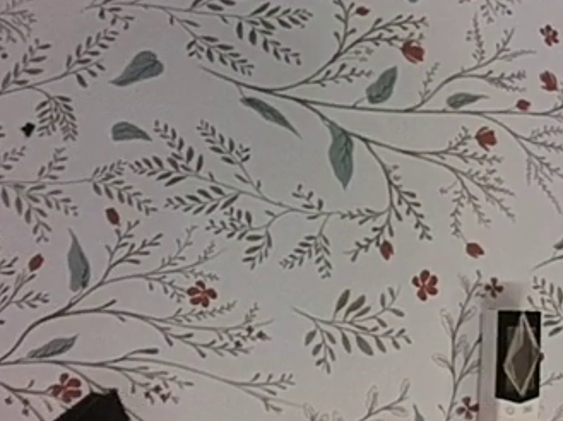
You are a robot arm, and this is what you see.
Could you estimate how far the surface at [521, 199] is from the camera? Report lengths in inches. 13.9 in
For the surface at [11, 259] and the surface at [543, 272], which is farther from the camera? The surface at [543, 272]
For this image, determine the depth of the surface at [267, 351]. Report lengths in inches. 12.3 in
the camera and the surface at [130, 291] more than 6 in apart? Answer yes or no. Yes
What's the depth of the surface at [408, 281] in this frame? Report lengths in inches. 13.0 in
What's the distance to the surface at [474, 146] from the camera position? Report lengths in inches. 14.0 in
